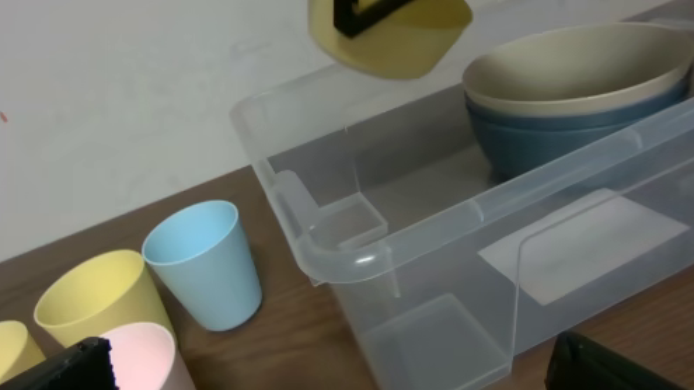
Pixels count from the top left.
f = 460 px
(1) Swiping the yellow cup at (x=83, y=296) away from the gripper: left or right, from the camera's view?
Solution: Left
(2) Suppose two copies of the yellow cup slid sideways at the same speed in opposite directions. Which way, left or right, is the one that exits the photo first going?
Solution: Left
